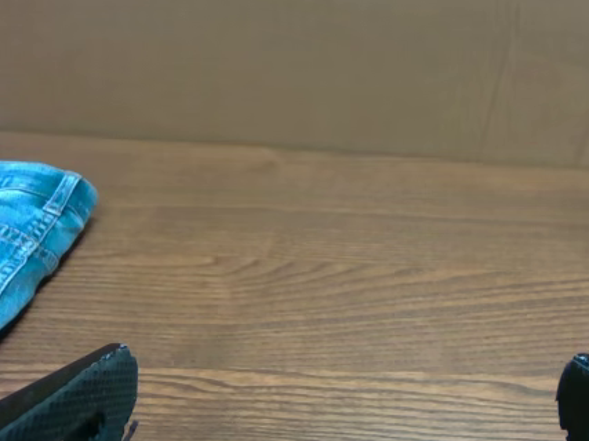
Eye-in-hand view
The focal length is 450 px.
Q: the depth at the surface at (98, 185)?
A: about 51cm
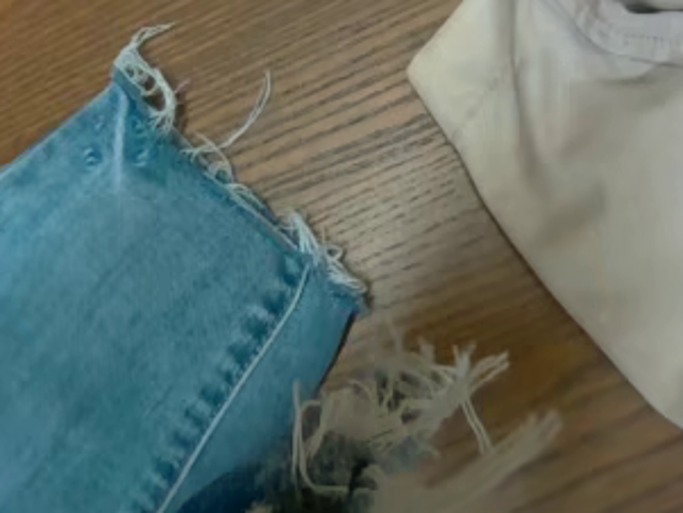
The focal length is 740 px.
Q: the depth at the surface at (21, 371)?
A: about 25cm
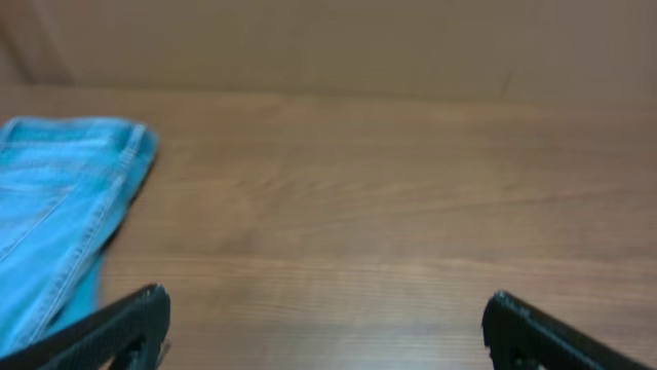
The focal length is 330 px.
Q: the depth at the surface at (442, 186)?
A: about 44cm
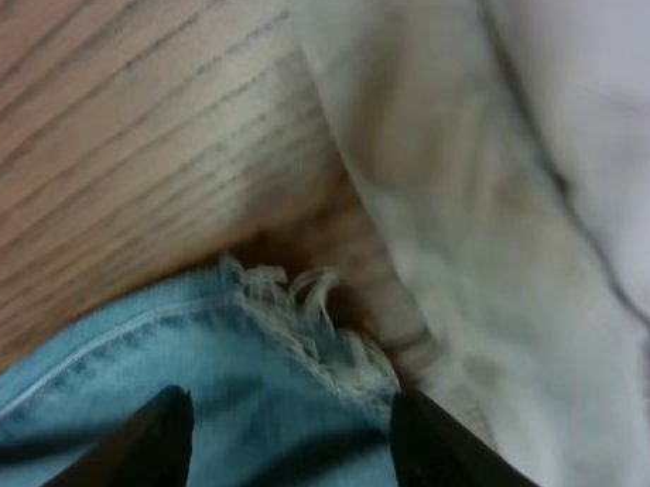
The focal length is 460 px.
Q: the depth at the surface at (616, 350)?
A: about 13cm
